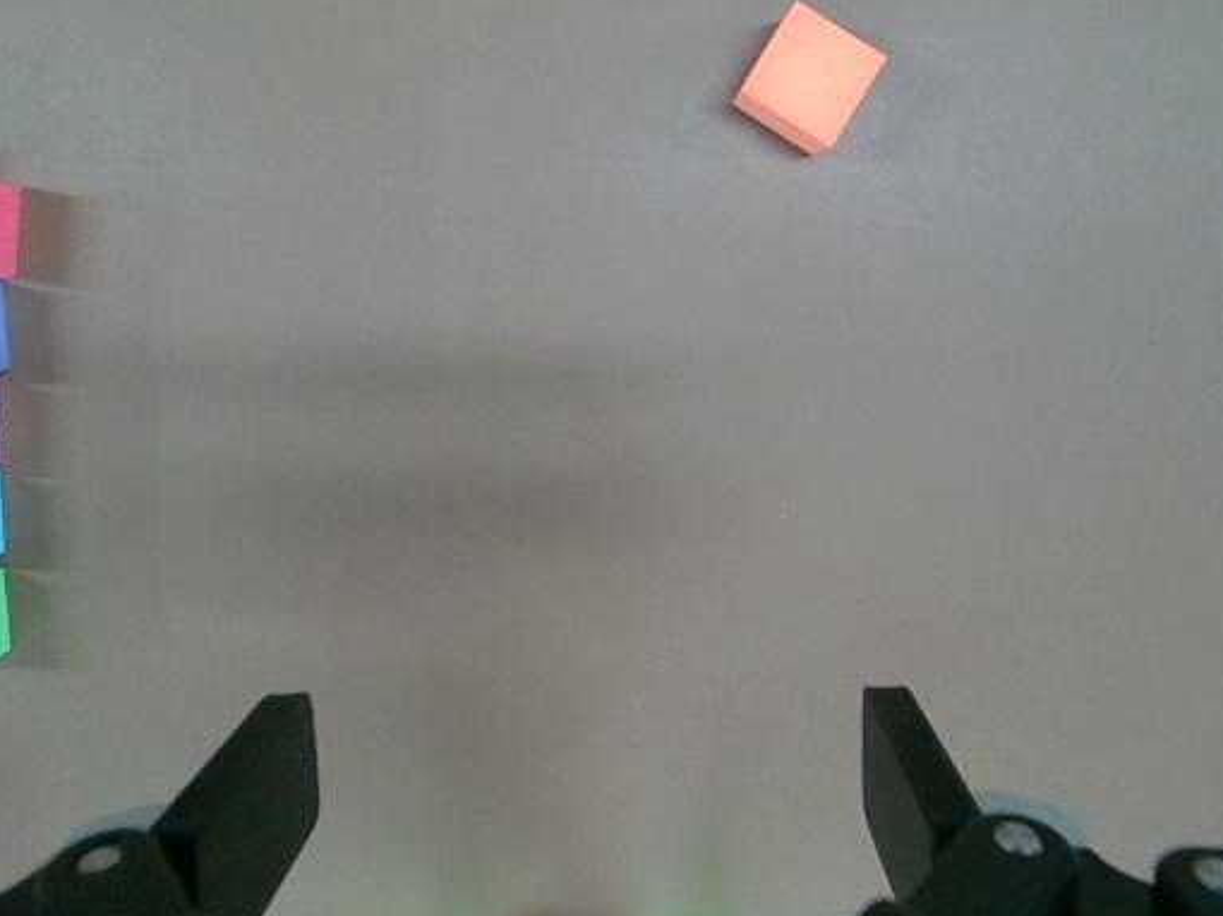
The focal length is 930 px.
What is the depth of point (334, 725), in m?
0.66
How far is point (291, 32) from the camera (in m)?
0.58
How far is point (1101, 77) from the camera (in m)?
0.58
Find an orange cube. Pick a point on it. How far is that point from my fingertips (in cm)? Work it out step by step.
Where the fingertips would meet: at (589, 706), depth ≈ 16.4 cm
Orange cube: at (811, 77), depth ≈ 52.8 cm
Ahead = object depth − fingertip depth = 52.8 − 16.4 = 36.4 cm
Right of the fingertips ≈ 10.2 cm
Down from the fingertips ≈ -22.5 cm
Total distance = √(ahead² + right² + down²) = √(36.4² + 10.2² + (-22.5)²) = 44.0 cm
